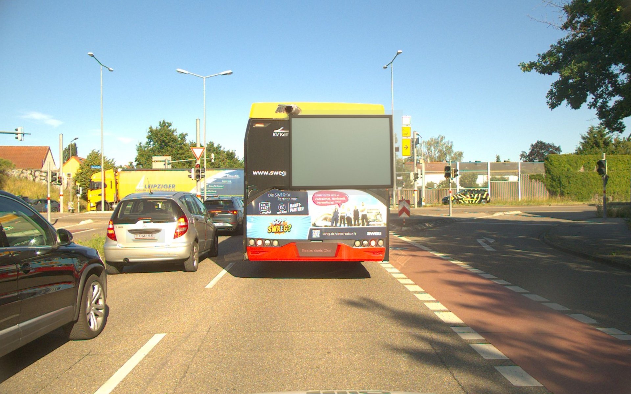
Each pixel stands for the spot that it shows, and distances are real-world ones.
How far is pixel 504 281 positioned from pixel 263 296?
453 centimetres

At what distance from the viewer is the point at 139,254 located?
1022 centimetres

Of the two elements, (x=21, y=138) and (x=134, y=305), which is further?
(x=21, y=138)

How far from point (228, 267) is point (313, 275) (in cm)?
210

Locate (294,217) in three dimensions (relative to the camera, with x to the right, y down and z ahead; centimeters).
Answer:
(-44, 38, 901)

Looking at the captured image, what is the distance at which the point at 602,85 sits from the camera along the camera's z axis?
14.7 meters

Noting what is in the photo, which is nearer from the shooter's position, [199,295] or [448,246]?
[199,295]

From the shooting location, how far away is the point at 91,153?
6892 centimetres

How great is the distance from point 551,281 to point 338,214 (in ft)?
13.6

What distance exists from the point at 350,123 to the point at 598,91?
921 centimetres

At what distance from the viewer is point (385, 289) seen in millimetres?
8640

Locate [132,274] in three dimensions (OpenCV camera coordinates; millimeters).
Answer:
(-3723, 1532, 10509)

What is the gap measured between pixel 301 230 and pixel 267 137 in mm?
1626

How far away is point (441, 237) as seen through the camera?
19036 mm

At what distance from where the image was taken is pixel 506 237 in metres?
19.2

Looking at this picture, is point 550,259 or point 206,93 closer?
point 550,259

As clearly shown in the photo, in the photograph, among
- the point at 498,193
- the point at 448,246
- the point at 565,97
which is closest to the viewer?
the point at 565,97

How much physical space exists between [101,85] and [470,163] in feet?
139

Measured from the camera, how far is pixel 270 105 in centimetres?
914

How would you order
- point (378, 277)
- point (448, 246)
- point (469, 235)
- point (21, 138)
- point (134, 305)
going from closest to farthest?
point (134, 305) → point (378, 277) → point (448, 246) → point (469, 235) → point (21, 138)

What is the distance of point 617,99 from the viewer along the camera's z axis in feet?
51.7

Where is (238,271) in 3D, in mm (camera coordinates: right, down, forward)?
(-1617, 1467, 10467)

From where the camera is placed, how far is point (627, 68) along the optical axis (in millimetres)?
12216
